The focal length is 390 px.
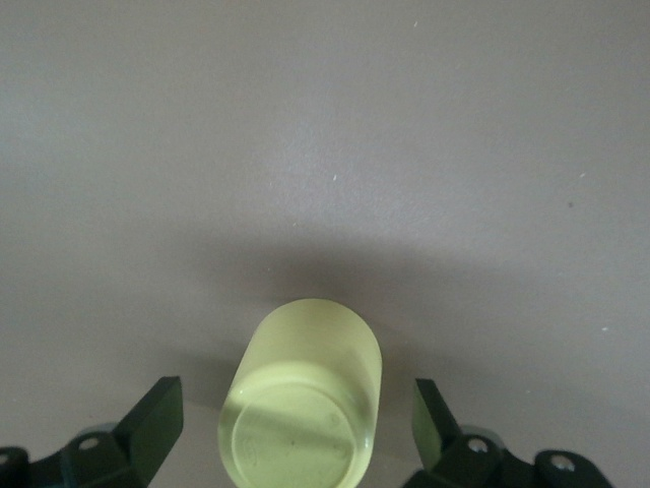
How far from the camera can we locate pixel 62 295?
0.23 meters

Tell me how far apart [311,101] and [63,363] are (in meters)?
0.21

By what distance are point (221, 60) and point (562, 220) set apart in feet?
0.67

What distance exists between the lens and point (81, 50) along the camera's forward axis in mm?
222

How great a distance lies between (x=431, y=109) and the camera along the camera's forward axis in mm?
212

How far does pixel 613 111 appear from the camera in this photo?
0.675 feet

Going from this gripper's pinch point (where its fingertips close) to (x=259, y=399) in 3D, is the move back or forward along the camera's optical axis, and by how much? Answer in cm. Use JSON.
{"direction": "back", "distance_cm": 2.7}

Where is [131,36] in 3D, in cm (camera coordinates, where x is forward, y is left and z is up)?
(22.0, 11.1, 11.9)

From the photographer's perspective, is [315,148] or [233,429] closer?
[233,429]

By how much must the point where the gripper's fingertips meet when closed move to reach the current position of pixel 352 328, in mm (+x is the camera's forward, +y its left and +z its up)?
(28, -23, 19)

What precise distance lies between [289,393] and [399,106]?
15.7 centimetres

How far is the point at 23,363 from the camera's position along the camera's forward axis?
0.755 feet

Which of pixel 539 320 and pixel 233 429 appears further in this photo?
pixel 539 320

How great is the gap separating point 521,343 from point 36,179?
29.0cm

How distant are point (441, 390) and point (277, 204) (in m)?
0.14

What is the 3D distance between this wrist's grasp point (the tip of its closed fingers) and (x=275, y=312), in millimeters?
54

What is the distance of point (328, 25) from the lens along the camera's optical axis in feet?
0.70

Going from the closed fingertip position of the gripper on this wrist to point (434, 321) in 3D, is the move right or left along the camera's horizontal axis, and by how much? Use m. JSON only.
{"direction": "right", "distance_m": 0.069}

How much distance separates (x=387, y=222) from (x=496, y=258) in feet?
0.20

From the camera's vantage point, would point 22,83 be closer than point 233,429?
No

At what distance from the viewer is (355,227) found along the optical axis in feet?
0.71

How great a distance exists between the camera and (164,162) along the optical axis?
22.1cm

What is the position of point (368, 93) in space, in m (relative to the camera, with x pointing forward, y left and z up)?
(0.213, -0.022, 0.083)

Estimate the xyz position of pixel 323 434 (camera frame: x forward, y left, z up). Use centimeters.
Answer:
(13.6, 0.1, -6.5)

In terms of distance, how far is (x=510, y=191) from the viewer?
21.0 centimetres
